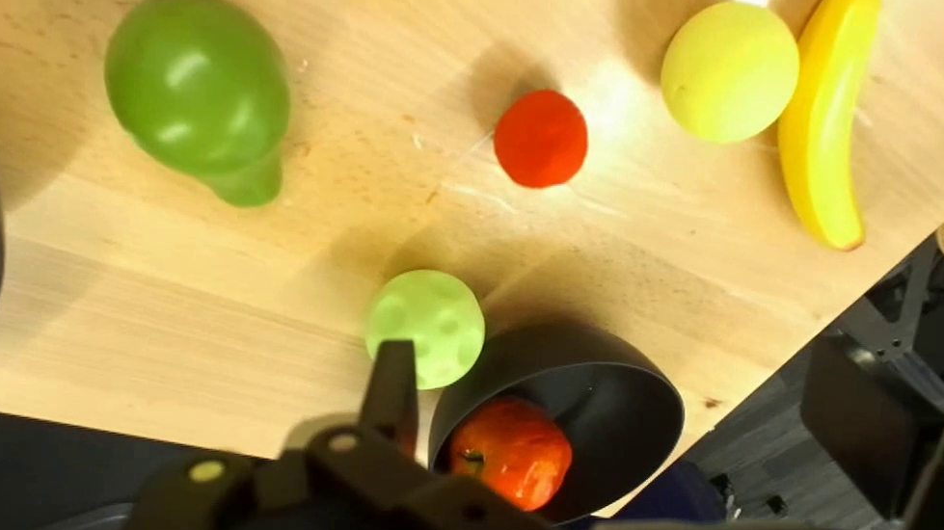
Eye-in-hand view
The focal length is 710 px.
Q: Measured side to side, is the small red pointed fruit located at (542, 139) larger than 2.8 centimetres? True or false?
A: true
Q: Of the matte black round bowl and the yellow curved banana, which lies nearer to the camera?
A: the yellow curved banana
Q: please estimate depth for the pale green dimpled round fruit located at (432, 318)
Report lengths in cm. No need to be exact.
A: about 36 centimetres
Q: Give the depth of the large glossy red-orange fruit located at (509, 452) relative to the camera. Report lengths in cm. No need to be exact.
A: about 45 centimetres
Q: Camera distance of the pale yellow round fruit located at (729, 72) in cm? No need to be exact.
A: about 31 centimetres
